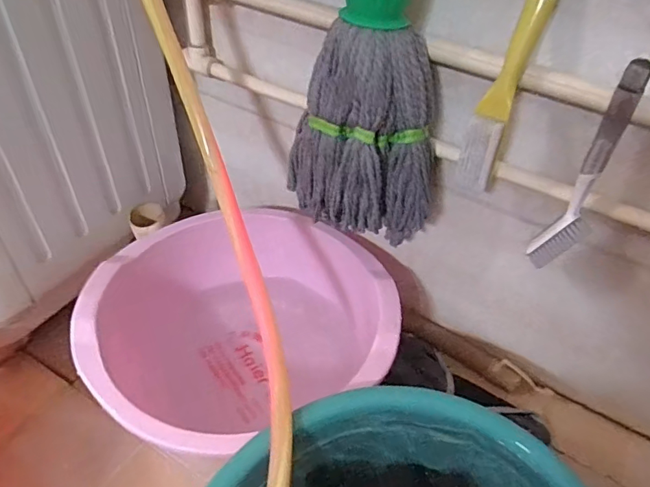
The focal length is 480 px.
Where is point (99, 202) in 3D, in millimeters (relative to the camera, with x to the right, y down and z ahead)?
(-320, -59, 712)

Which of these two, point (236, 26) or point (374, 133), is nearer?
point (374, 133)

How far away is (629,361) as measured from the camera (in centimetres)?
66.4

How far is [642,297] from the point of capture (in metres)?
0.59

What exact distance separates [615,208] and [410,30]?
11.67 inches

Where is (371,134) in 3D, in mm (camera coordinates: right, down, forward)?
(51, -119, 528)

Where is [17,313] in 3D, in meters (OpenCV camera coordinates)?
(-0.405, 0.093, 0.668)

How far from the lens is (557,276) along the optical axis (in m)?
0.64

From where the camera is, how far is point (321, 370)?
71.9 centimetres

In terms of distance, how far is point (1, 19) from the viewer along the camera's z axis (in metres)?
0.51

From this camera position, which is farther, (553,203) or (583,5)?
(553,203)

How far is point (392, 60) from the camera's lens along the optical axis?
0.48 meters

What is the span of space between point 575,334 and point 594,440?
6.70 inches

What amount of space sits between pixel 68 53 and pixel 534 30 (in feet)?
1.68

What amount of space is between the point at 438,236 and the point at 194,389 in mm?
404

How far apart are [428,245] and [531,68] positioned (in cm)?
30.5

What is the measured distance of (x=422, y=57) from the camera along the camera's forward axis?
496mm

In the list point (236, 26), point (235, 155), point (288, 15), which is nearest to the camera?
point (288, 15)

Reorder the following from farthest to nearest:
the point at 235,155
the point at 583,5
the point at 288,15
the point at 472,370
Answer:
the point at 235,155 > the point at 472,370 > the point at 288,15 > the point at 583,5

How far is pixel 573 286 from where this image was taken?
63.6 cm

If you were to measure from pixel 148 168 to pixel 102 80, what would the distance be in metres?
0.16

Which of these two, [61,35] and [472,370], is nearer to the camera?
[61,35]

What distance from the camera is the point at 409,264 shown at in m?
0.78
